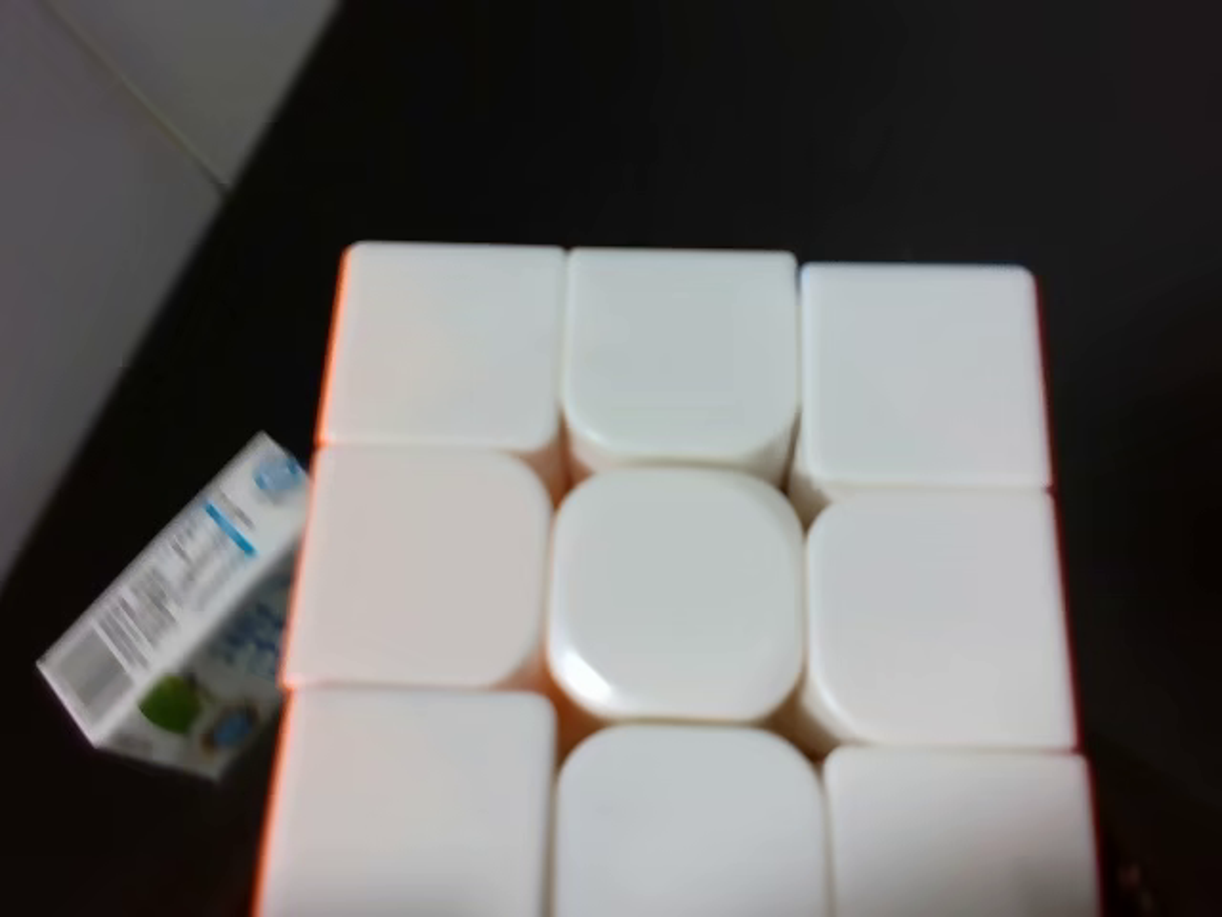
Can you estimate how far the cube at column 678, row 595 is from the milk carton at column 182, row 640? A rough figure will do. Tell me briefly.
Straight line: 32 centimeters.
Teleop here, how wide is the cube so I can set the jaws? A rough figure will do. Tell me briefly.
About 2 centimeters across.
